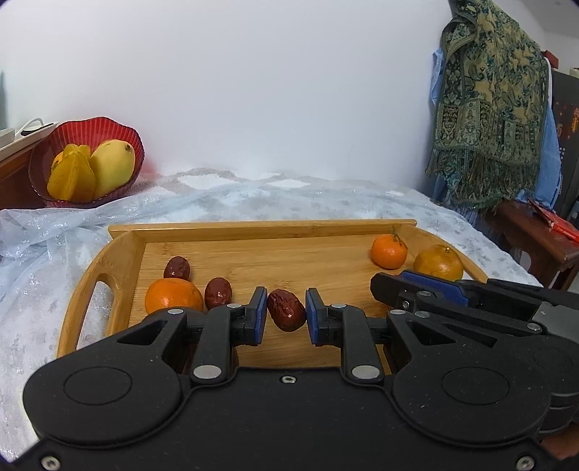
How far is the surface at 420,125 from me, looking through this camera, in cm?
64.0 cm, roughly.
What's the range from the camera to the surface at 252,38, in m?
Somewhere near 0.448 m.
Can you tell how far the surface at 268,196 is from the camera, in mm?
Somewhere near 433 mm.
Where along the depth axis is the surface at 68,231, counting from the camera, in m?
I'd say 0.243 m.
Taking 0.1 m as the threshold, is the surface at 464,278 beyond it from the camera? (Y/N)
Y
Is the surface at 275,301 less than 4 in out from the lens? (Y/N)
N
